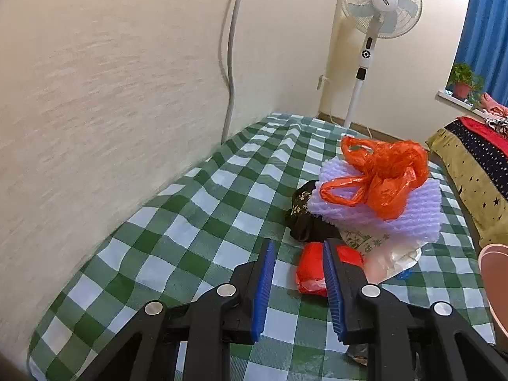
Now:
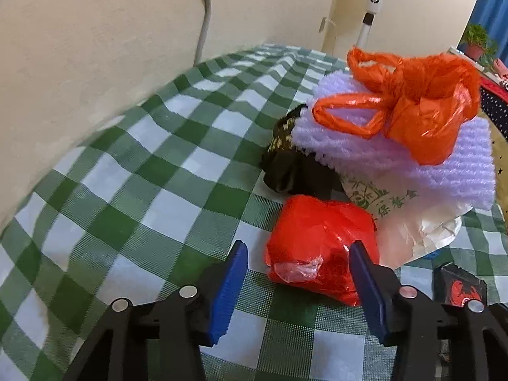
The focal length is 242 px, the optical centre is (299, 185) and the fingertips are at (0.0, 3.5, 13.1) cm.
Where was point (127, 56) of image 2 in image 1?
[178, 138]
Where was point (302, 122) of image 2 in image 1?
[313, 199]
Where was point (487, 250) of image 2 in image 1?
[454, 271]
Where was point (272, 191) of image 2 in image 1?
[296, 241]
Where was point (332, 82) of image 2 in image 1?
[331, 167]
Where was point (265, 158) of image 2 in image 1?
[289, 220]
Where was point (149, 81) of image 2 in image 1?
[191, 156]
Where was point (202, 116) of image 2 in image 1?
[240, 188]
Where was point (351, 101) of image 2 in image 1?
[343, 183]
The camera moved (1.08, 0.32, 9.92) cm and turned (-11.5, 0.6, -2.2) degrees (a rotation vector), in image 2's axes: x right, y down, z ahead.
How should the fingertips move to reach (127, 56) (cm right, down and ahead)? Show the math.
Match in image 1: (178, 138)
Lens distortion: too large to triangulate
Estimated depth ≈ 17.0 cm
Right of the camera ≈ -17.1 cm
Down from the camera ≈ -12.8 cm
From the fingertips = (right, down, depth) - fingertips = (-17.1, -12.8, 17.0) - (0.0, 3.5, 13.1) = (-17.1, -16.3, 3.9) cm
Between the fingers? no
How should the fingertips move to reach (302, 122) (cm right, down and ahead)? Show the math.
Match in image 1: (313, 199)
Lens distortion: small
With the camera's turn undone = (313, 199) rotated by (11.5, -0.6, 2.2) degrees = (311, 151)
Shift in y = 151 - 122 = 29 px
Pixels from centre = 151 - 185 = -34 px
Depth = (focal length * move down - pixels from centre * move ahead) / shift = (242 * 0.32 - (-34) * 9.92) / 29 = (77.44 - (-337.28)) / 29 = 414.72 / 29 = 14.3 cm
Right of the camera = (x - centre x) * depth / focal length = (302 - 299) * 14.3 / 242 = 0.2 cm
Down from the camera = (y - centre y) * depth / focal length = (122 - 185) * 14.3 / 242 = -3.7 cm
From the fingertips = (right, down, depth) - fingertips = (0.2, -3.7, 14.3) - (0.0, 3.5, 13.1) = (0.2, -7.2, 1.2) cm
Between the fingers? no
